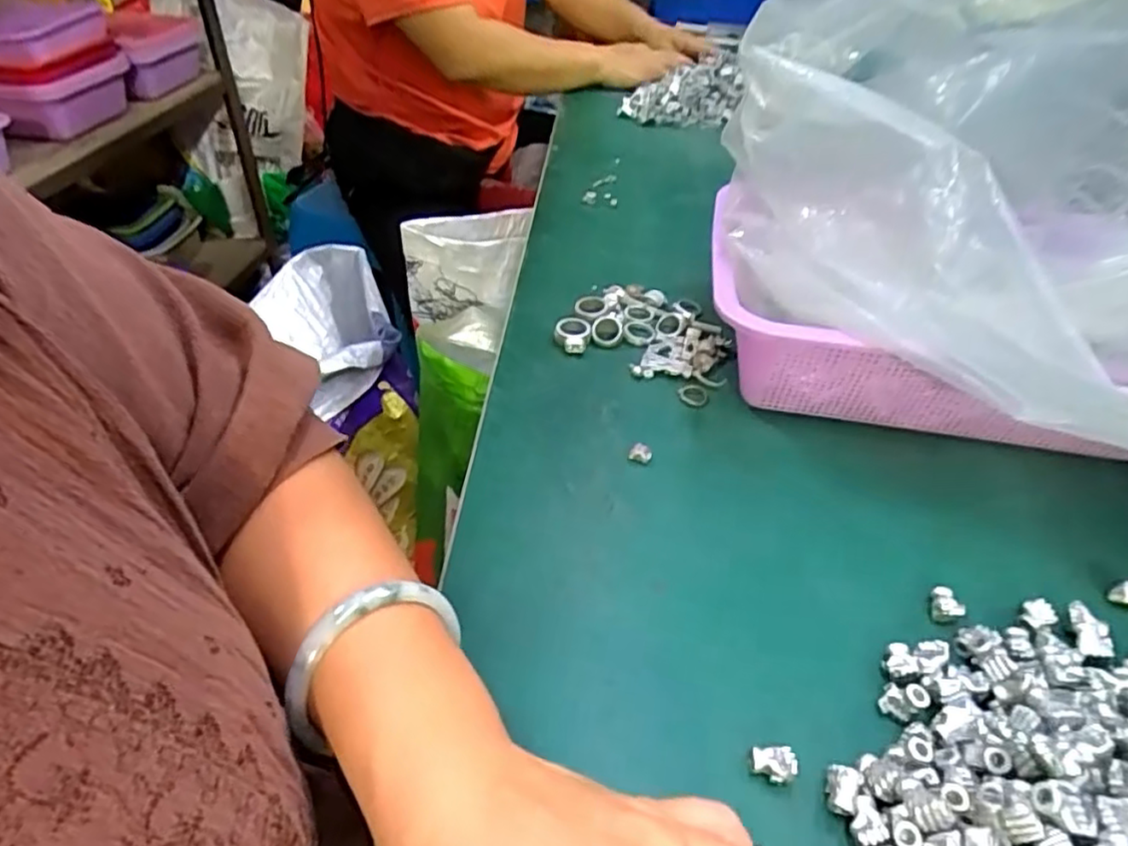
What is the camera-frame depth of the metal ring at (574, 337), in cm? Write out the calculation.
Opposite edges: (572, 316), (572, 355)
Physical size across the line of sight ≈ 2.8 cm
Size in the image = 355 − 316 = 39 px
Focal length ≈ 680 px
Distance = focal length × physical size ÷ size in the image = 680 × 2.8 ÷ 39 = 48.8 cm
